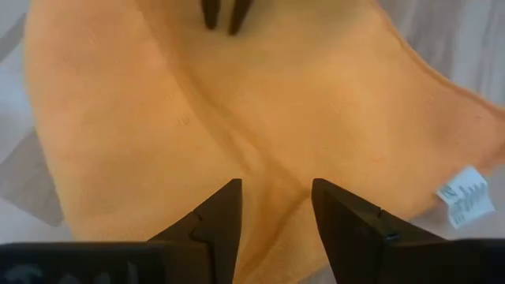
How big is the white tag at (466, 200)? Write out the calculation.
Real span ≈ 2.4 cm
Edges: (454, 177), (476, 218)
Apparent span = √((476 - 454)² + (218 - 177)²) = 47 px
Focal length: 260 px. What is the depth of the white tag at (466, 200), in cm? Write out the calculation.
Distance = focal length × real span / apparent span = 260 × 2.4 / 47 = 13.3 cm
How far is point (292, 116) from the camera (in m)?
0.15
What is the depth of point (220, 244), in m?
0.06
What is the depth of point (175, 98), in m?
0.14
